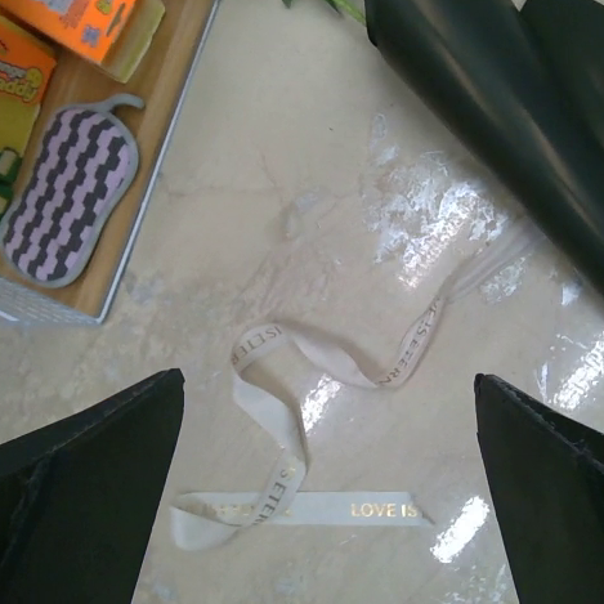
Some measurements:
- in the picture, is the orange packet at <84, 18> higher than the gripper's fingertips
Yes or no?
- Yes.
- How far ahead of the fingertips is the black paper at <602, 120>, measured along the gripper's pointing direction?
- Roughly 24.4 centimeters.
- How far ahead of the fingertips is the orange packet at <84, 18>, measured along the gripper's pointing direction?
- Roughly 32.8 centimeters.
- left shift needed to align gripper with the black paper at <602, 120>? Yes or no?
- no
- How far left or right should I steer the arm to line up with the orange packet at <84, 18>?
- Roughly 19.4 centimeters left.
